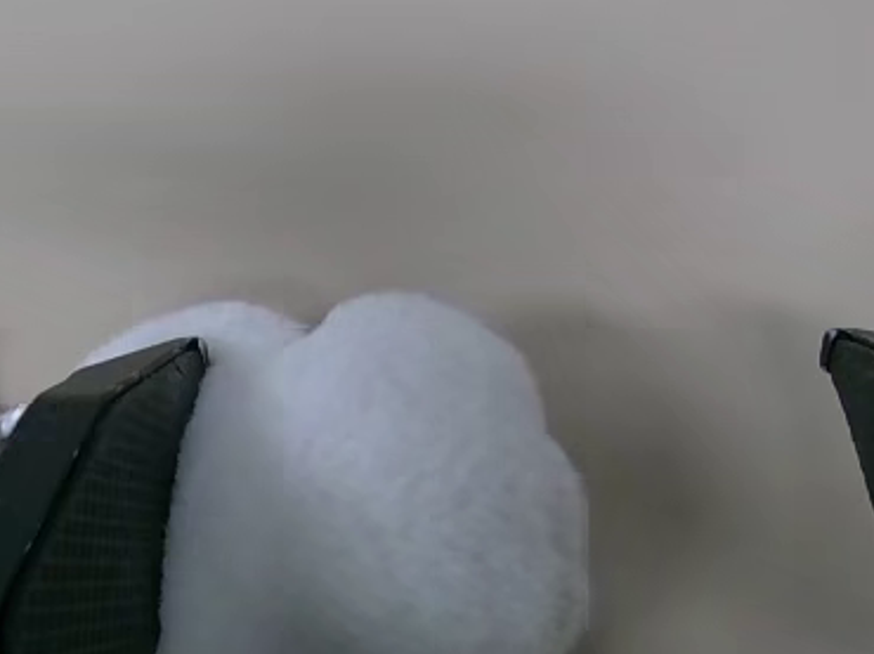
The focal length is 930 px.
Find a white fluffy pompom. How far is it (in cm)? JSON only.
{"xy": [367, 530], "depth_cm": 8.8}
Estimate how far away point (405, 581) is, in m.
0.089
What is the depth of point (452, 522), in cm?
9.2
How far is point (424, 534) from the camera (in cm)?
9.1
